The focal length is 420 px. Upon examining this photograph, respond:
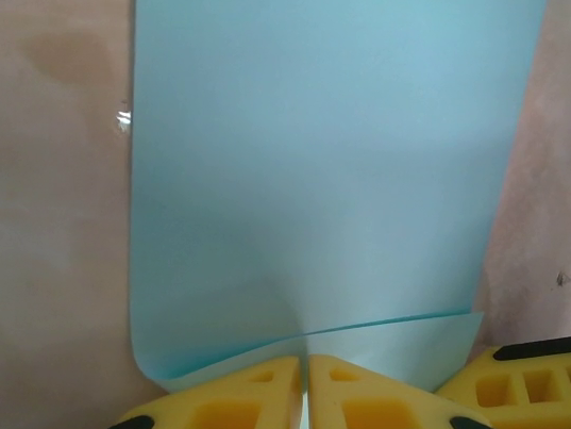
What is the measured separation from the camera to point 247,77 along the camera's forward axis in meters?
0.071

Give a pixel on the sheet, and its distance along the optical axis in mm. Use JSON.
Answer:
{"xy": [325, 153], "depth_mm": 83}

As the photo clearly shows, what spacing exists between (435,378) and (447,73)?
0.086 metres

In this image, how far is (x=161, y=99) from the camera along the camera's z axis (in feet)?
0.213

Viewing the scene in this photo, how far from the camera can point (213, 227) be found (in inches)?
2.95

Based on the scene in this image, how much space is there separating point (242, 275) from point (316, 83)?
0.039 metres

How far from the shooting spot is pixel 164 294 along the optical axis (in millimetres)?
73

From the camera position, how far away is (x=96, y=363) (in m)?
0.069

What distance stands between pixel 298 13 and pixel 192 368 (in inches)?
2.66

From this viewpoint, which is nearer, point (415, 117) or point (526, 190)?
point (415, 117)

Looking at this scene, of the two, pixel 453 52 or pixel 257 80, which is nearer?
pixel 257 80

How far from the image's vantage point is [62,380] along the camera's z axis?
2.64 inches

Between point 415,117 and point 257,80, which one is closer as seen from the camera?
point 257,80

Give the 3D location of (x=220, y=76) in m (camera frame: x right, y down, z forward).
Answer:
(-0.011, -0.023, 0.069)

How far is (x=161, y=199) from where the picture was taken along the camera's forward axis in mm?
69

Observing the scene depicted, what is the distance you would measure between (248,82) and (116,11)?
22 mm

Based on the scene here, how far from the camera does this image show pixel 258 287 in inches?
3.28

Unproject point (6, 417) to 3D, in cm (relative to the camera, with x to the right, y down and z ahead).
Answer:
(-4.3, 3.1, 6.4)
